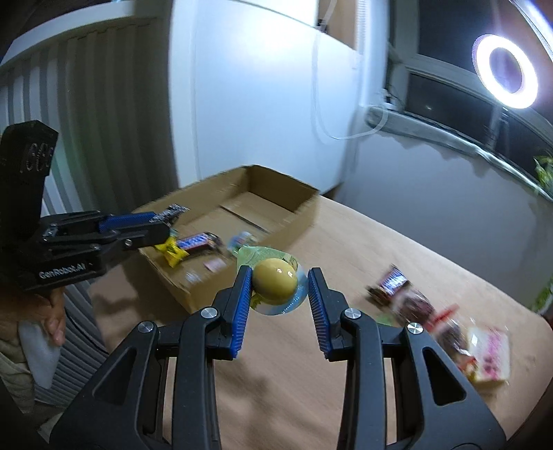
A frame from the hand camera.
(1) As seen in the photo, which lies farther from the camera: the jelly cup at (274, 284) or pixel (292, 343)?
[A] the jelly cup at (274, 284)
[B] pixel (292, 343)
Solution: [B]
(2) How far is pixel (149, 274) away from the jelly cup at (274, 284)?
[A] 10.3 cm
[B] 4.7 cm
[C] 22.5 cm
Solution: [C]
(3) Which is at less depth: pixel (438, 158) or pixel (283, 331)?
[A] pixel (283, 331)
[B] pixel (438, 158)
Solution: [A]
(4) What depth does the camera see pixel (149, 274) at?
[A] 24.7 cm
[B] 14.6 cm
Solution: [A]
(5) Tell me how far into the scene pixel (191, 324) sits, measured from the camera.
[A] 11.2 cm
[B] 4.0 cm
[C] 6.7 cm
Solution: [C]
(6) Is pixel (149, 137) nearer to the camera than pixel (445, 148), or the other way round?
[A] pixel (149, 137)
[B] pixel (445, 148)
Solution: [A]
